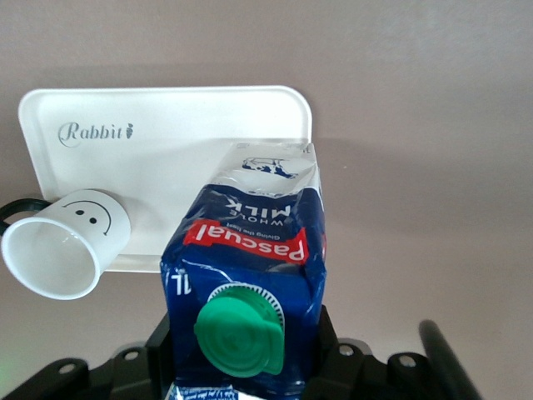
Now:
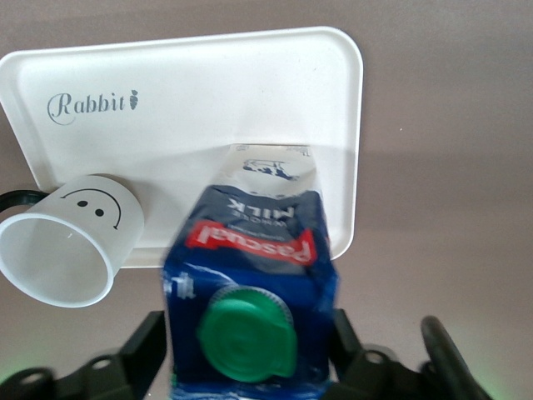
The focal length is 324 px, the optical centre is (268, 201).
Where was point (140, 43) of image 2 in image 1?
[137, 88]
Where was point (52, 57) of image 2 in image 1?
[67, 95]
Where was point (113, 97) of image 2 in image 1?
[113, 128]
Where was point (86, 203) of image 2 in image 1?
[82, 212]
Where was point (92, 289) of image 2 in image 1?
[80, 285]
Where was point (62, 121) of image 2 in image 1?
[70, 144]
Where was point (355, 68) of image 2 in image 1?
[306, 117]
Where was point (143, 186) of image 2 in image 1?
[132, 200]
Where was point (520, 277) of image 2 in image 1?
[451, 297]
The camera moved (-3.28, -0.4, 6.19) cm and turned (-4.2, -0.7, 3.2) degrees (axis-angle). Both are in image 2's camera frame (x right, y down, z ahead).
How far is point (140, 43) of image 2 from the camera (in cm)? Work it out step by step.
Match in image 1: (137, 88)
Lens distortion: small
Corrected for the turn = (137, 88) rotated by (4.2, 0.7, -3.2) degrees = (131, 69)
Disparity in y = 69 - 43 = 26 px
Pixels from centre = 69 - 201 = -132 px
Depth = (focal length * move down - pixels from centre * move ahead) / disparity = (324 * (-0.4) - (-132) * 6.19) / 26 = (-129.6 - (-817.08)) / 26 = 687.48 / 26 = 26.4 cm
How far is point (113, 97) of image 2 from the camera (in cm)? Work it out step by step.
Match in image 1: (113, 128)
Lens distortion: small
Corrected for the turn = (113, 128) rotated by (4.2, 0.7, -3.2) degrees = (110, 112)
Disparity in y = 112 - 97 = 15 px
Pixels from centre = 112 - 201 = -89 px
Depth = (focal length * move down - pixels from centre * move ahead) / disparity = (324 * (-0.4) - (-89) * 6.19) / 15 = (-129.6 - (-550.91)) / 15 = 421.31 / 15 = 28.1 cm
